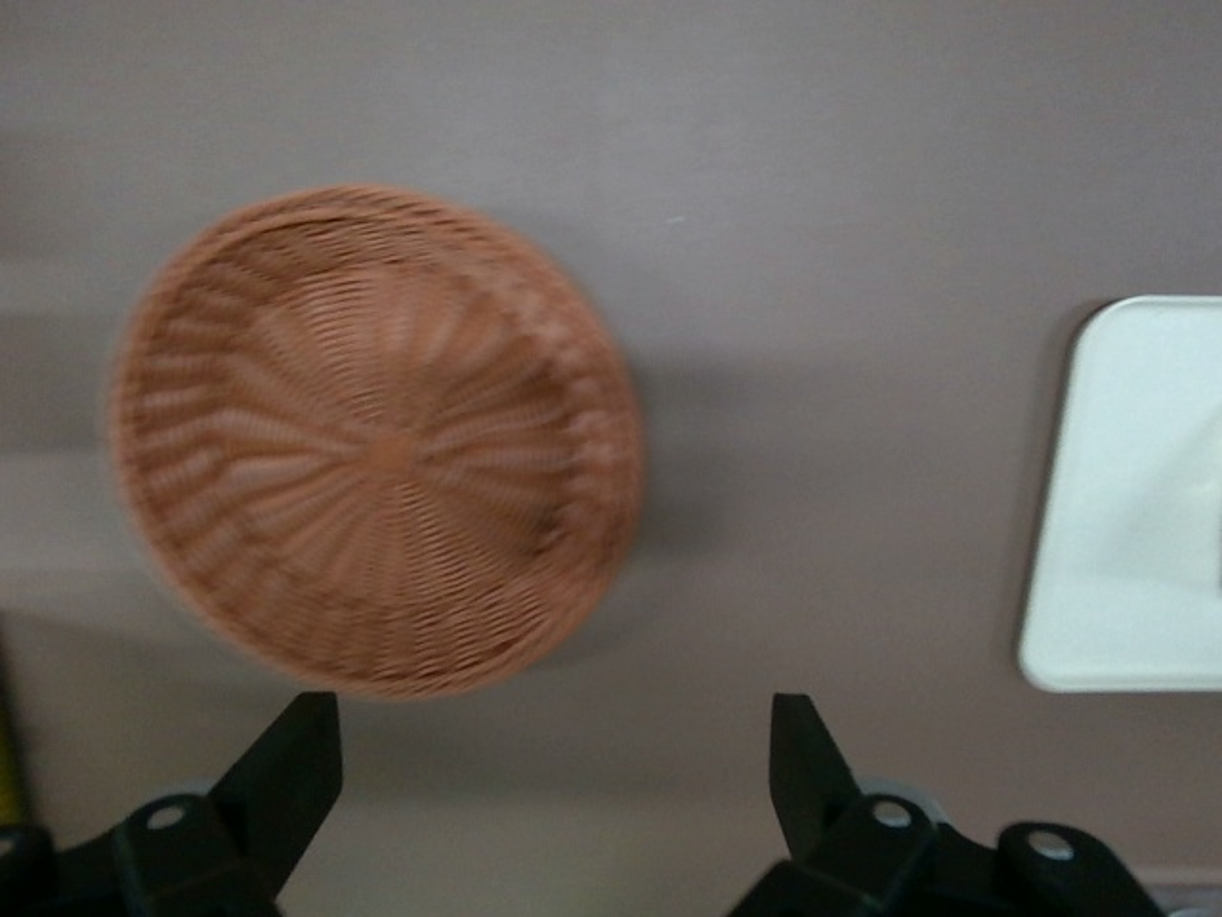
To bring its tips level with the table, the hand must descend 30.7 cm.
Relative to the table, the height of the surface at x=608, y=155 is 0.0 cm.
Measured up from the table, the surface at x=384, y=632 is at 2.8 cm.
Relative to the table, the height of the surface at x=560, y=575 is 3.8 cm.
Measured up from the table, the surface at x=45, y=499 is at 0.0 cm.
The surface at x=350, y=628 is 2.8 cm above the table.
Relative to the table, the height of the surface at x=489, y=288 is 2.0 cm.
